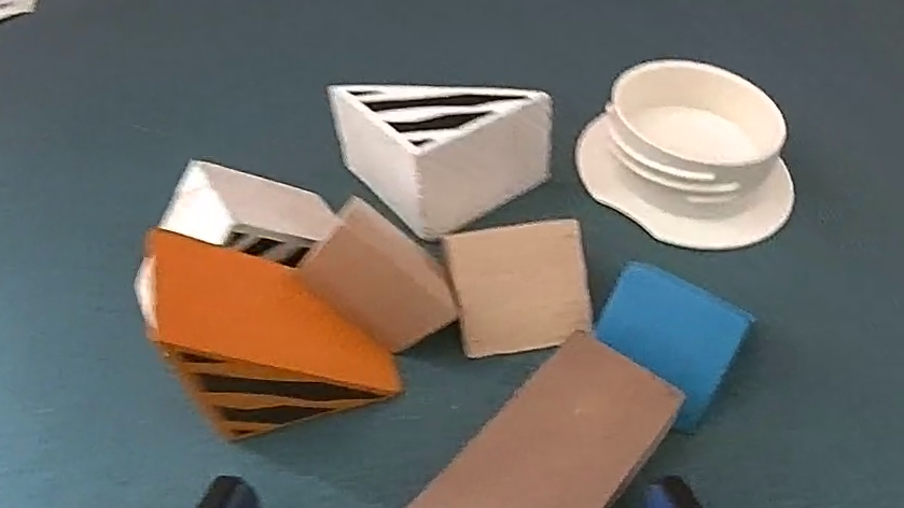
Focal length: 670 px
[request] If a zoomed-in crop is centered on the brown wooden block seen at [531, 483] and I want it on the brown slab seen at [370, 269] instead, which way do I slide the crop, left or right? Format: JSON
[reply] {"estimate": "left"}
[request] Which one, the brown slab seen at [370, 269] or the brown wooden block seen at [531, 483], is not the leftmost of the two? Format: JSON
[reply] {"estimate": "the brown wooden block"}
